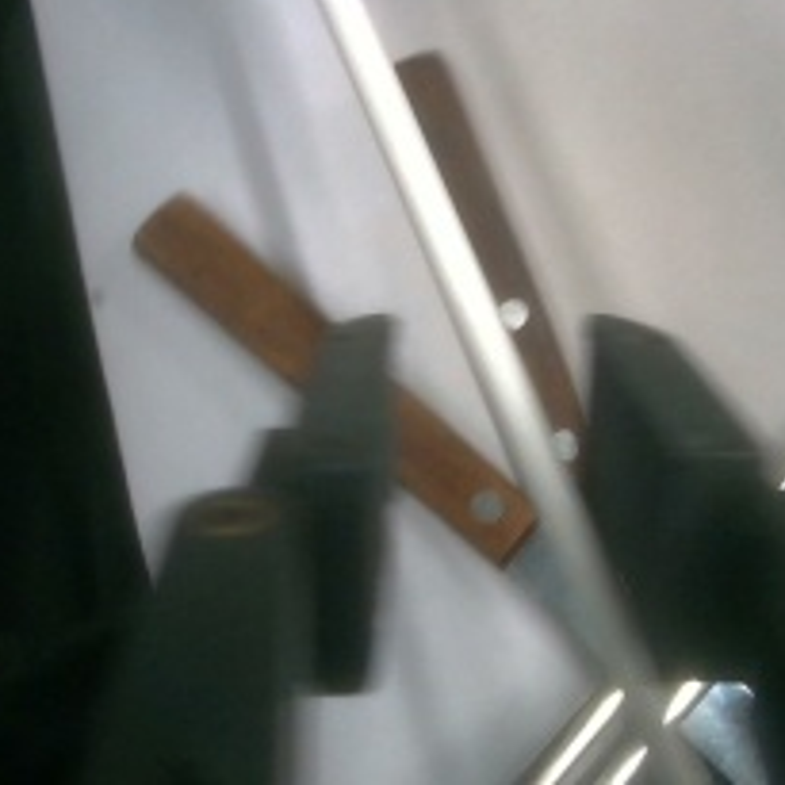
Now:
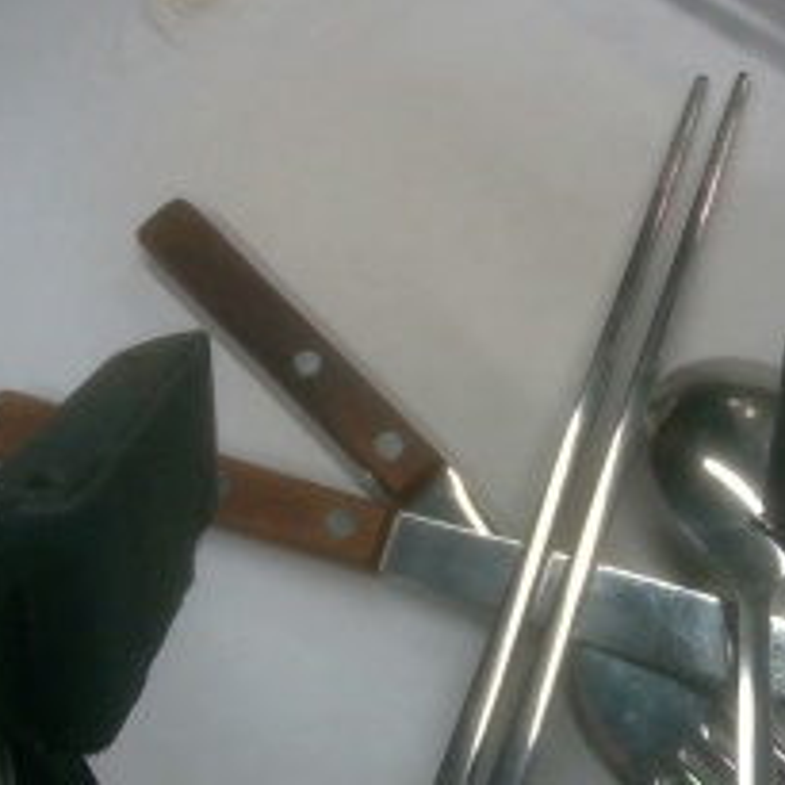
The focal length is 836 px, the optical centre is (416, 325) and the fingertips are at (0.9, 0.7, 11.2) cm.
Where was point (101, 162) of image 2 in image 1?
out of view
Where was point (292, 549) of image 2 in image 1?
[428, 508]
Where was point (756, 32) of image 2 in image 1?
out of view
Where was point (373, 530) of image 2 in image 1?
[515, 529]
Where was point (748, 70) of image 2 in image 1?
out of view
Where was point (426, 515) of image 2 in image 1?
[564, 544]
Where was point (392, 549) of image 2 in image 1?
[524, 556]
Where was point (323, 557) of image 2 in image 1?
[458, 533]
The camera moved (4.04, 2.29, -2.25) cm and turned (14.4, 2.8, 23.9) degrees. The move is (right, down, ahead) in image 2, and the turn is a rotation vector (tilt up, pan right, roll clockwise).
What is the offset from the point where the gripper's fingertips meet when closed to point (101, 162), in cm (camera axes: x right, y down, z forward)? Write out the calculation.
In image 1: out of view, so can't triangulate
Estimated depth ≈ 23.0 cm
Right of the camera = (x − centre x) × depth / focal length = (101 − 416) × 23.0 / 836 = -8.7 cm
Down from the camera = (y − centre y) × depth / focal length = (162 − 325) × 23.0 / 836 = -4.5 cm
From the fingertips = (right, down, depth) − fingertips = (-8.7, -4.5, 23.0) − (0.9, 0.7, 11.2) = (-9.6, -5.2, 11.8) cm
Between the fingers? no
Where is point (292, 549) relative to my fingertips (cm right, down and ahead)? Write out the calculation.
In image 1: (428, 508)
Lens distortion: small
With the camera's turn undone = (428, 508) rotated by (-14.4, -2.8, -23.9) degrees = (513, 725)
Disparity in x = 513 − 292 = 221 px
Pixels from centre = 513 − 416 = 97 px
Depth = (focal length × move right − pixels from centre × move ahead) / disparity = (836 × 4.04 − 97 × (-2.25)) / 221 = (3377.44 − (-218.25)) / 221 = 3595.69 / 221 = 16.3 cm
Right of the camera = (x − centre x) × depth / focal length = (292 − 416) × 16.3 / 836 = -2.4 cm
Down from the camera = (y − centre y) × depth / focal length = (549 − 325) × 16.3 / 836 = 4.4 cm
From the fingertips = (right, down, depth) − fingertips = (-2.4, 4.4, 16.3) − (0.9, 0.7, 11.2) = (-3.3, 3.7, 5.1) cm
Between the fingers? no
